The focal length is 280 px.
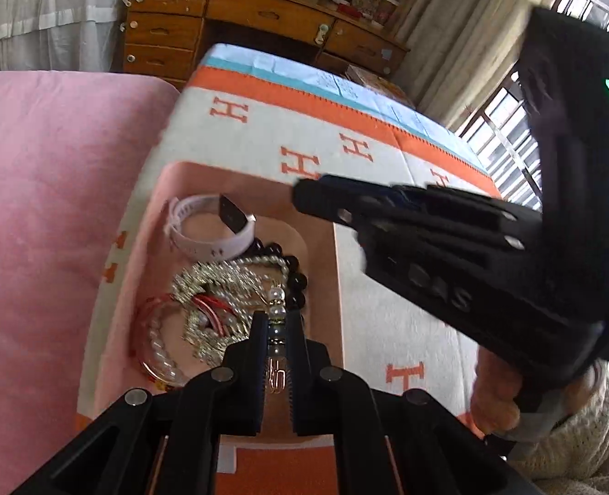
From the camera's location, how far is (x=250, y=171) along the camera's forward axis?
26.7 centimetres

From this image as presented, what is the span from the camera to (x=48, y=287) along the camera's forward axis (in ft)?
0.766

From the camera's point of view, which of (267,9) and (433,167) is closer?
(433,167)

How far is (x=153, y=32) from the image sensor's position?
2.570ft

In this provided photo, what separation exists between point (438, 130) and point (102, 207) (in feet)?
2.266

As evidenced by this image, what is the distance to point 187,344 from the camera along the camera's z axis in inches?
6.45

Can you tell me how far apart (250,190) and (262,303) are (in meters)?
0.087

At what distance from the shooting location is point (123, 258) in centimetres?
17.6

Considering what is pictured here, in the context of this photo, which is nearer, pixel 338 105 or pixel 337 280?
pixel 337 280

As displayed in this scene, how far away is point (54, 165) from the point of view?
0.989ft

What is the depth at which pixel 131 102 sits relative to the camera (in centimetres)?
42.4

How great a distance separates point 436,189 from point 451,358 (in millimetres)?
193

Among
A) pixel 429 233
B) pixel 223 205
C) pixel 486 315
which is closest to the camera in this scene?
pixel 486 315

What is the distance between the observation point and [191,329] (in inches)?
5.64

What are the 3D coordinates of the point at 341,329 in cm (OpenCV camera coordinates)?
(2.3, 4.9, 16.3)

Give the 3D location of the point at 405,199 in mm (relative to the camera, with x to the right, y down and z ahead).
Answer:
(52, -24, 136)

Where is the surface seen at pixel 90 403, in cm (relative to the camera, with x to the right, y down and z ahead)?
(-13.2, 10.1, 11.9)

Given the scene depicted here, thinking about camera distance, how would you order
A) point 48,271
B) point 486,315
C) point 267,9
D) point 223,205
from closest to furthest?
point 486,315 → point 223,205 → point 48,271 → point 267,9

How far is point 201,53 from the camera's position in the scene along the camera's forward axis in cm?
94.8

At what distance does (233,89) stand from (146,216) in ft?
0.898

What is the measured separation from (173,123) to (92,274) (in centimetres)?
20.7

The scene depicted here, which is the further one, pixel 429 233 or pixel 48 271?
pixel 48 271

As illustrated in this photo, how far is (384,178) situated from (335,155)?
0.073m
